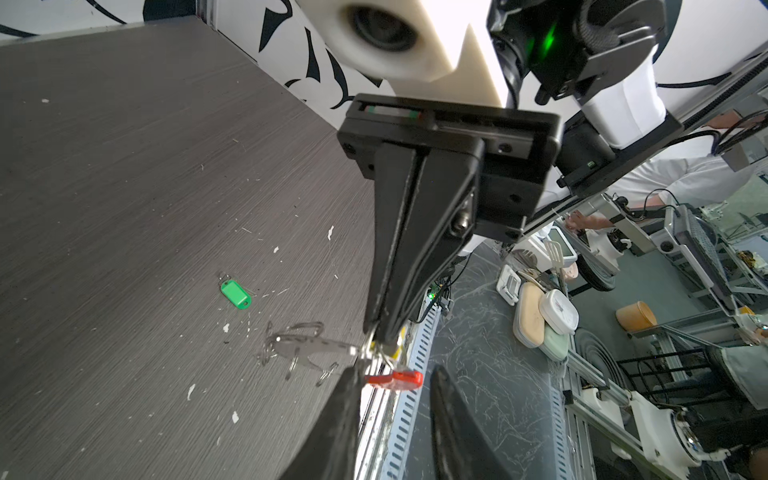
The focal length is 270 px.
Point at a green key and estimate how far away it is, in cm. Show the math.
Position in the image: (233, 291)
Opposite edges: (223, 281), (248, 306)
Span in pixels = sqrt((248 - 223)^2 + (306 - 281)^2) = 35 px
Actual span: about 5.0 cm
Distance = focal length * actual span / span in pixels = 270 * 5.0 / 35 = 38.6 cm
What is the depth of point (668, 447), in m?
0.64
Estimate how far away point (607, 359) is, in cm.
104.3
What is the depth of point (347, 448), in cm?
7.2
